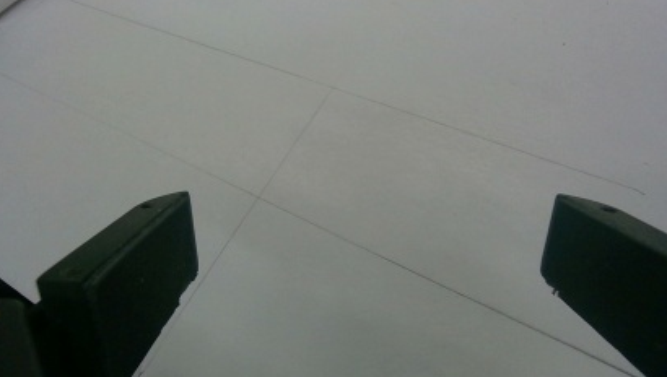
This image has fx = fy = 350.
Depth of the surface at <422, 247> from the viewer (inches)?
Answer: 7.3in.
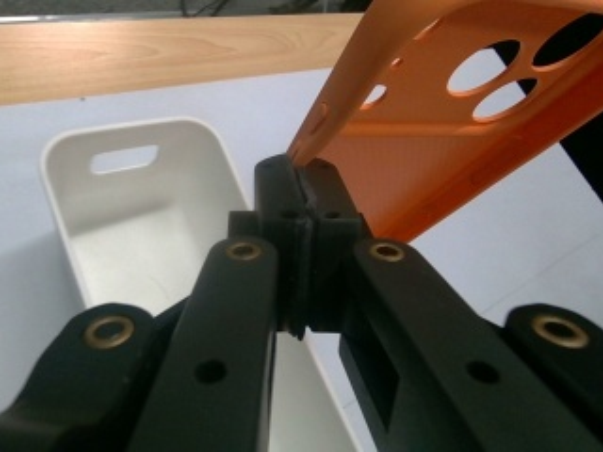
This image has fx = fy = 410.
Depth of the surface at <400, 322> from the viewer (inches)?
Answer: 2.5in.
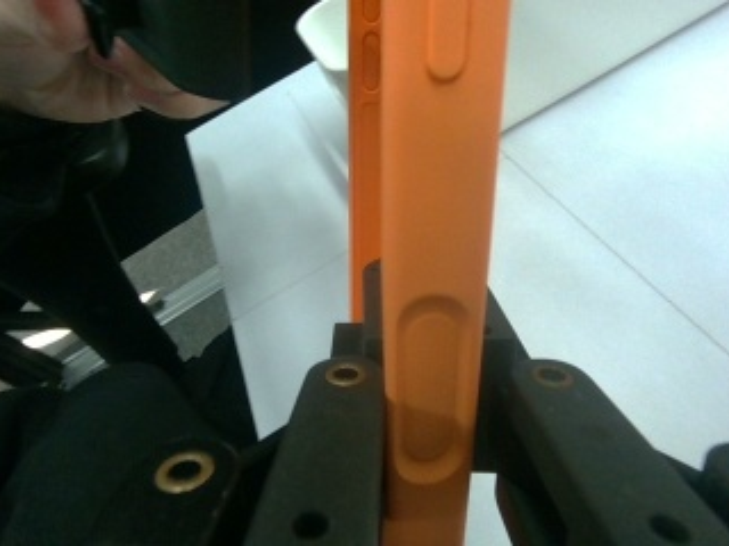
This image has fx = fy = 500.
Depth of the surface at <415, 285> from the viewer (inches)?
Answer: 2.6in.
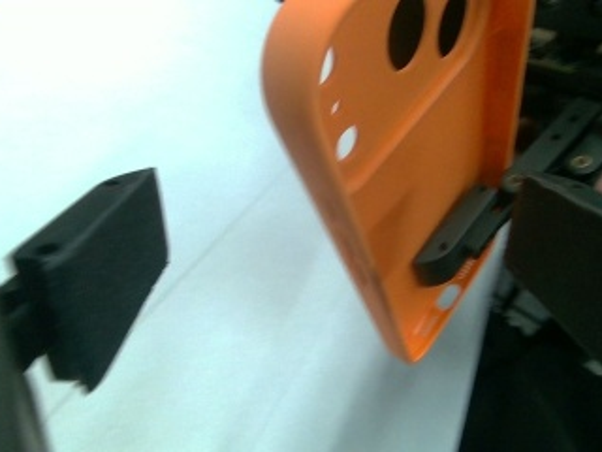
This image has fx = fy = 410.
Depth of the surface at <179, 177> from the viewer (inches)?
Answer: 12.2in.
